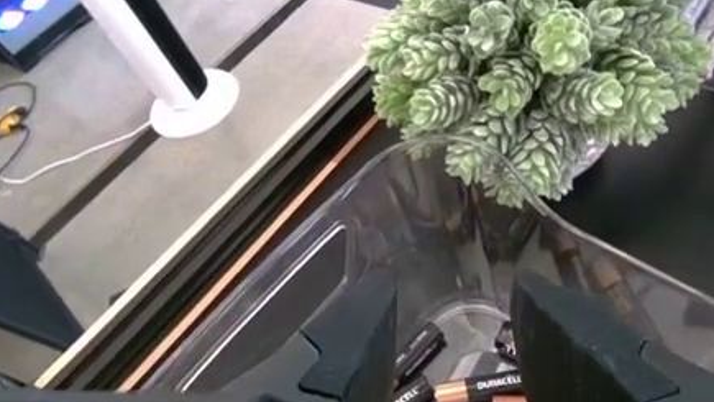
**nearer the camera? the point at (348, 356) or the point at (100, 161)**
The point at (348, 356).

**nearer the camera? the point at (281, 379) or the point at (253, 43)**
The point at (281, 379).

**nearer the camera? the point at (639, 176) or the point at (537, 114)**
The point at (537, 114).

**Estimate the distance between the camera and the point at (13, 64).**
~2176 mm.

**Kindly provide the distance between the point at (281, 379) and the point at (253, 43).**
~1864 mm.

